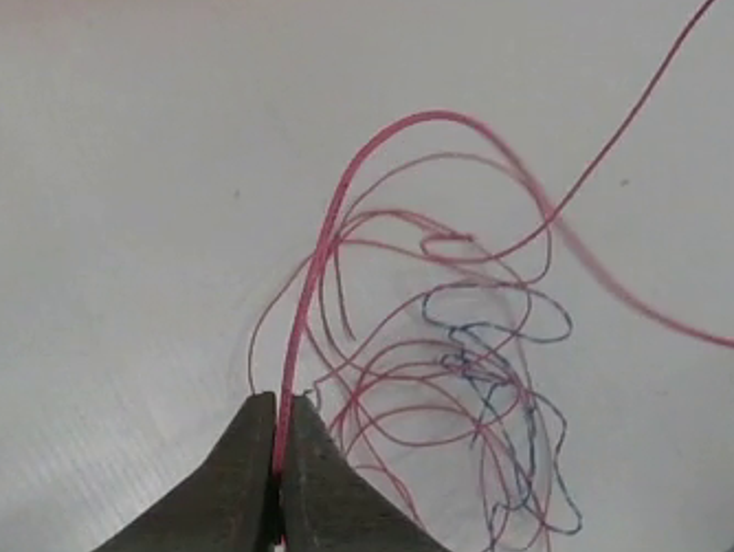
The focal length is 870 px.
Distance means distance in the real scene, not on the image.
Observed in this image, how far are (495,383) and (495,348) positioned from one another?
0.055 ft

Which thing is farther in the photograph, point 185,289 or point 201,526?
point 185,289

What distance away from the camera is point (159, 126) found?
0.376 m

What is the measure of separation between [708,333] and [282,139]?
0.244 meters

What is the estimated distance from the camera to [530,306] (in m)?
0.425

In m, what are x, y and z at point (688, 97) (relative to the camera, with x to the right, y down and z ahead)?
(0.180, -0.099, 0.506)

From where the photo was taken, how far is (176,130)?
14.89 inches

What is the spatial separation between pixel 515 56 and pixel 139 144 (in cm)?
20.8

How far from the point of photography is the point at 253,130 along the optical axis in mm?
393

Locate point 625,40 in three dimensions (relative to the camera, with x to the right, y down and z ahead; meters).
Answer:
(0.143, -0.130, 0.500)

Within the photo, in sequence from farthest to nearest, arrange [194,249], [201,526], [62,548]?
[194,249], [62,548], [201,526]

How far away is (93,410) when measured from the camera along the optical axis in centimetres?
32.9

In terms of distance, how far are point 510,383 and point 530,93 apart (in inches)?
6.13

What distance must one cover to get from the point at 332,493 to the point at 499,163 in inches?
14.19

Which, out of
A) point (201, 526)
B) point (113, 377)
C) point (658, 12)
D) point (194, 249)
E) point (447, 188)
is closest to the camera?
point (201, 526)

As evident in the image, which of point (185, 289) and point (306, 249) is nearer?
point (185, 289)

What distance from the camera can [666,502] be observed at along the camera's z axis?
424mm

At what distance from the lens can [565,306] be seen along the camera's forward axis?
1.420 feet

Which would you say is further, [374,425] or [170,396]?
[374,425]

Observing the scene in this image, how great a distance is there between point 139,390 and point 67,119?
0.120 m

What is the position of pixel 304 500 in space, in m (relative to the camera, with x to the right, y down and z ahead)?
(-0.007, 0.025, 0.095)

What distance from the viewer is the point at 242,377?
35.8 centimetres

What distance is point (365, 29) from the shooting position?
0.434m
